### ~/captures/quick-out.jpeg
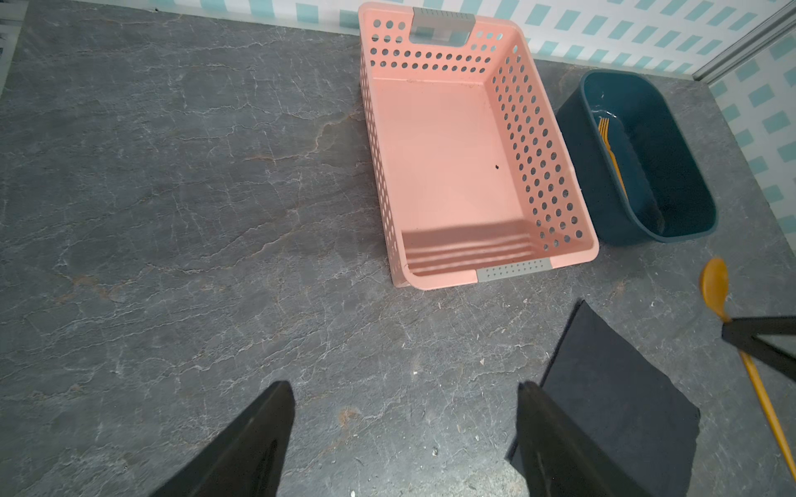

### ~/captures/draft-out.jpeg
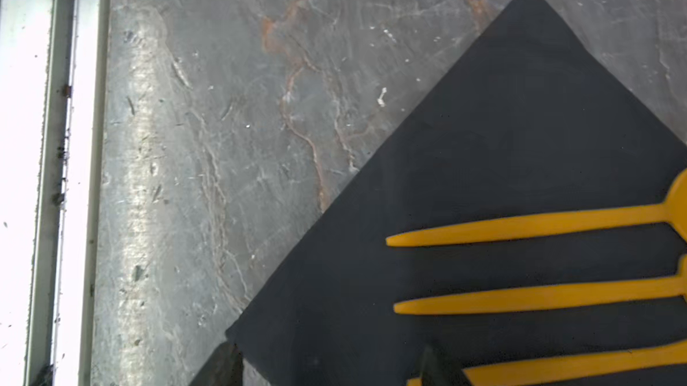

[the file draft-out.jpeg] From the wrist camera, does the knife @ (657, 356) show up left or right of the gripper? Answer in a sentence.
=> Horizontally, the knife @ (657, 356) is offset from the gripper to the right.
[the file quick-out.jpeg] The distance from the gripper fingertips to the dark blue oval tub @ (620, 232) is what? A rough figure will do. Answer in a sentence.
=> From the fingertips, the distance to the dark blue oval tub @ (620, 232) comes to 39 centimetres.
